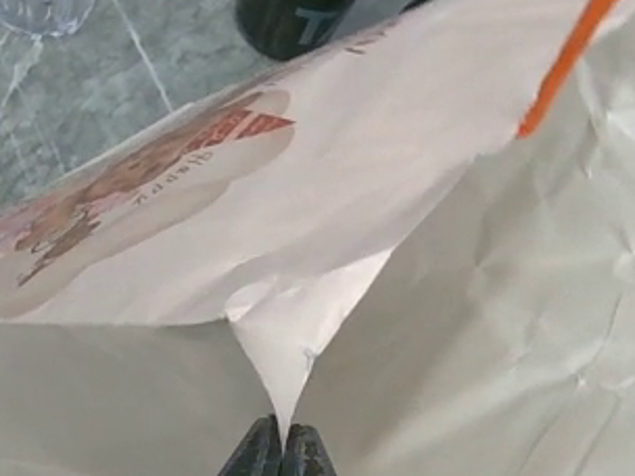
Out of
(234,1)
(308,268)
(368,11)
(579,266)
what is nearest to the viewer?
(308,268)

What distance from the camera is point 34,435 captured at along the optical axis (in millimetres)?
210

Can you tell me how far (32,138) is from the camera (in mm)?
461

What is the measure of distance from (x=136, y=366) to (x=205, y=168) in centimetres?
6.1

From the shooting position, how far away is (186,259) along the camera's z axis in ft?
0.557

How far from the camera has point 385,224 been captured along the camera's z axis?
15.4cm

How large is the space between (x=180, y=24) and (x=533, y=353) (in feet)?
1.183

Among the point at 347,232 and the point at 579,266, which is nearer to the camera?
the point at 347,232

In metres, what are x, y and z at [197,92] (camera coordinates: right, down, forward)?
(-0.073, -0.087, 0.517)

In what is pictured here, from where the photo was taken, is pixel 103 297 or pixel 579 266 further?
pixel 579 266

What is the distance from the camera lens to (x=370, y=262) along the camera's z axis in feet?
0.463

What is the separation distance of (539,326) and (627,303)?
0.032m

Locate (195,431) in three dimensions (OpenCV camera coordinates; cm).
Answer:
(-2.5, 4.0, 16.4)

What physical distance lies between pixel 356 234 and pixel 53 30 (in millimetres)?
403

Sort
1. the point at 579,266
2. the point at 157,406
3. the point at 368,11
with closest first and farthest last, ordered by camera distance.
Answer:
the point at 157,406 < the point at 579,266 < the point at 368,11

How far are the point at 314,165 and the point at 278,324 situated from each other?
0.196ft

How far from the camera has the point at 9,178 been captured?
44.4 cm

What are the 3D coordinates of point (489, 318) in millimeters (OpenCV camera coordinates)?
(57, 27, 268)

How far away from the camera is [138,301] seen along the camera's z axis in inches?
6.46

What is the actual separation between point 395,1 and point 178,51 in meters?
0.182

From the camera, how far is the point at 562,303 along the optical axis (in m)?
0.275

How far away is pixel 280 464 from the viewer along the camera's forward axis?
11.9cm

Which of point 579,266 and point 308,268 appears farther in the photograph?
point 579,266
